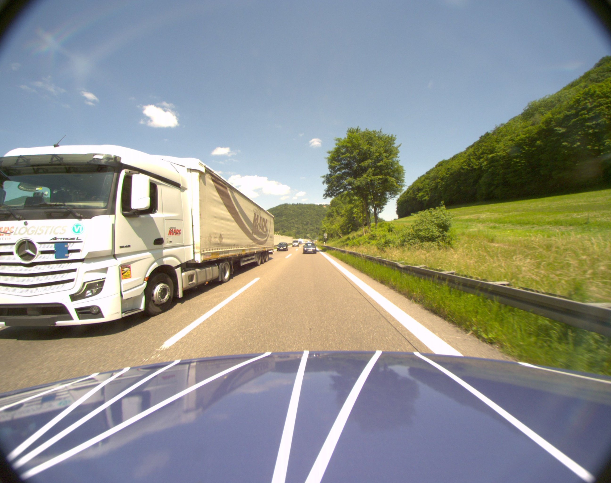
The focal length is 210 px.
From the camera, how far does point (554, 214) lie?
20870 millimetres

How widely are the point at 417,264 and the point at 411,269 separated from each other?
23 cm

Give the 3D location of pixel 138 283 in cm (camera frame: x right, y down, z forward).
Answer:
(-327, 78, 418)

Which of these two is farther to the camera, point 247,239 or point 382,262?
point 247,239

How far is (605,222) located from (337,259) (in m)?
18.5

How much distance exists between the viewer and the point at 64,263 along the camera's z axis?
3.51m

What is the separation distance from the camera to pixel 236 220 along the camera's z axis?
967 cm

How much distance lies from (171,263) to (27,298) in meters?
2.19

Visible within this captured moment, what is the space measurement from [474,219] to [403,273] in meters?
28.8

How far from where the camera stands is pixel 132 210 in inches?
170

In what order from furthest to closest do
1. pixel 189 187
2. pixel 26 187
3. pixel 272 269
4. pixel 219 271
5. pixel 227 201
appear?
pixel 272 269, pixel 227 201, pixel 219 271, pixel 189 187, pixel 26 187

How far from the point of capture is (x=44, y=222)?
3.54 m

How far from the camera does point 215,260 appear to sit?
7.42 m

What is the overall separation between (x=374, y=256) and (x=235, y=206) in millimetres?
6938

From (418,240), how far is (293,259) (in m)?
10.4

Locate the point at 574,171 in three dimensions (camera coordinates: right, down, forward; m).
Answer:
(63.58, -17.19, 50.94)

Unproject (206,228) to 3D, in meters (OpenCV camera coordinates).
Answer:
(-3.20, -0.49, 6.84)

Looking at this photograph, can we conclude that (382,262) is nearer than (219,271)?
No

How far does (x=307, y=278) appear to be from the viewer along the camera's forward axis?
31.3ft

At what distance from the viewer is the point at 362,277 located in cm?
947

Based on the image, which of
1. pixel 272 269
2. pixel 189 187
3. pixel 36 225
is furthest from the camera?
pixel 272 269

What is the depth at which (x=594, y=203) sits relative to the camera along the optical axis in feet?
76.3
